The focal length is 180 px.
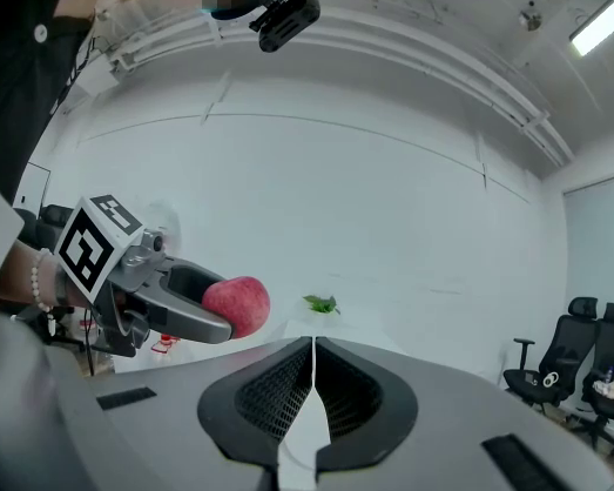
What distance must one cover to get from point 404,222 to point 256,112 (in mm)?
1378

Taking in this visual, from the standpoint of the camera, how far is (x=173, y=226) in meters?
1.106

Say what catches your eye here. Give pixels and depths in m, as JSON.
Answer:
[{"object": "apple", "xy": [236, 304], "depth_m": 0.175}]

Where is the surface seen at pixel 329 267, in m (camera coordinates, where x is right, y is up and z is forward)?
(0.134, -0.131, 1.055)

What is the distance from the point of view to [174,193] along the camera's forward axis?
45.10 inches

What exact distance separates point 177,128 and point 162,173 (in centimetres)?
43.7

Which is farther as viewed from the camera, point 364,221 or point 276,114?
point 276,114

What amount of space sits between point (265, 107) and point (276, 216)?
923 millimetres

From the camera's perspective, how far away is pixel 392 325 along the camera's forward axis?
100.6cm

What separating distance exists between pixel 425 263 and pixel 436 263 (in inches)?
3.46

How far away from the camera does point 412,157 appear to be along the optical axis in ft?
3.608

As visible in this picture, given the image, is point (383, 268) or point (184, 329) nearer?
point (184, 329)

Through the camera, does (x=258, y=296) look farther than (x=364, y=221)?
No

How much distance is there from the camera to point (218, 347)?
3.400 ft

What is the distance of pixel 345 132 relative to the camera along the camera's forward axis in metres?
1.134

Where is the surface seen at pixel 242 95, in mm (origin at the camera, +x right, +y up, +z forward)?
(-572, 1275, 1219)

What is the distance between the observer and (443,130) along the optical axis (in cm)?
112.2

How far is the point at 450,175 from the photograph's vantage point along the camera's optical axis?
107.6 centimetres
